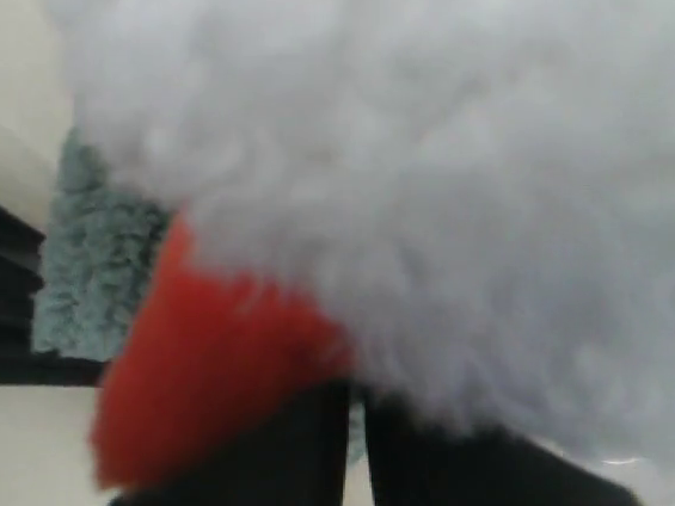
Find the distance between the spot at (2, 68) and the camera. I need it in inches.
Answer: Approx. 8.2 inches
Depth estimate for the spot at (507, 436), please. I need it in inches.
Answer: Approx. 2.8 inches
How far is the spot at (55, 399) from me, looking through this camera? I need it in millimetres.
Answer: Approx. 212 millimetres
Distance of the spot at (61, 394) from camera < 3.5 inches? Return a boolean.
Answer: False
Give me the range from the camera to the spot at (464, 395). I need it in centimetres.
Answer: Approx. 8.1 centimetres
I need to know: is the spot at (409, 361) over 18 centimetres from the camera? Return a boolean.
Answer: False
